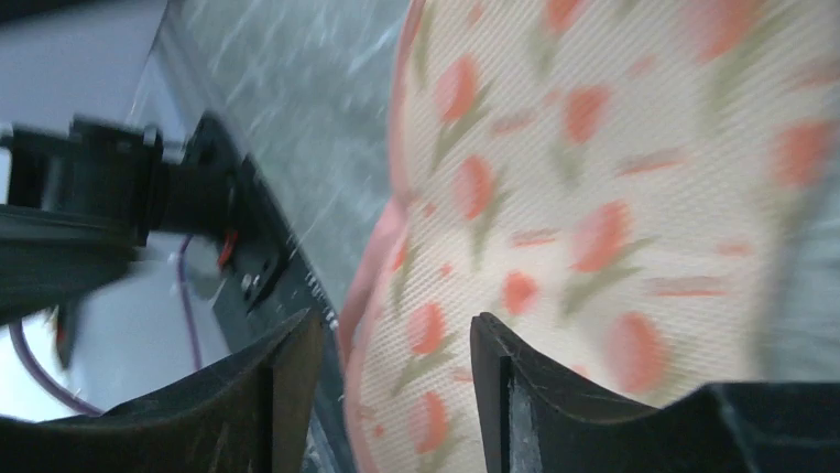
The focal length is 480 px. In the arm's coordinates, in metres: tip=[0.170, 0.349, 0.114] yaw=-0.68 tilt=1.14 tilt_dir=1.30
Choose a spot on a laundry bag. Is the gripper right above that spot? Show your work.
Laundry bag: at (599, 221)
Where the gripper would land: (533, 320)
Offset right in the image ~ 0.034 m
Offset up in the image ~ 0.041 m
Image right, in the arm's axes = (cos(yaw), sin(yaw)) = (cos(-0.68), sin(-0.68)) = (0.778, -0.629)
Image up, in the arm's axes = (-sin(yaw), cos(yaw)) = (0.629, 0.778)
Move = offset right * image right + offset up * image up = 0.034 * (0.778, -0.629) + 0.041 * (0.629, 0.778) = (0.052, 0.011) m
New position = tip + move = (0.170, 0.349) + (0.052, 0.011) = (0.222, 0.360) m
Distance to move = sqrt(0.052**2 + 0.011**2) = 0.053 m
Lined up (within 0.02 m)? 0.053 >= 0.02, so no
